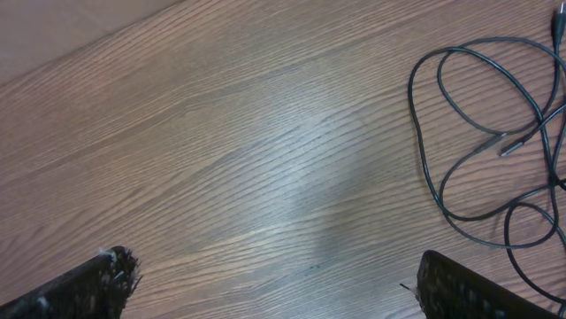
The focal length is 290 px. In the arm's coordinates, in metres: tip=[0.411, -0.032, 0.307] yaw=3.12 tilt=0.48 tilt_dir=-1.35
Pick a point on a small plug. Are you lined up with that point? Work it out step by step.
Small plug: at (511, 147)
Spot straight below the gripper: (308, 192)
Error right in the image ~ 0.268 m
Error up in the image ~ 0.063 m
Image right, in the arm's axes = (cos(yaw), sin(yaw)) = (cos(3.12), sin(3.12)) = (-1.000, 0.022)
Image up, in the arm's axes = (-sin(yaw), cos(yaw)) = (-0.022, -1.000)
Move = error right * image right + error up * image up = 0.268 * (-1.000, 0.022) + 0.063 * (-0.022, -1.000) = (-0.269, -0.057) m
New position = tip + move = (0.411, -0.032) + (-0.269, -0.057) = (0.142, -0.089) m
Length of the move = sqrt((-0.269)**2 + (-0.057)**2) = 0.275 m
Lined up (within 0.02 m)? 0.275 >= 0.02, so no
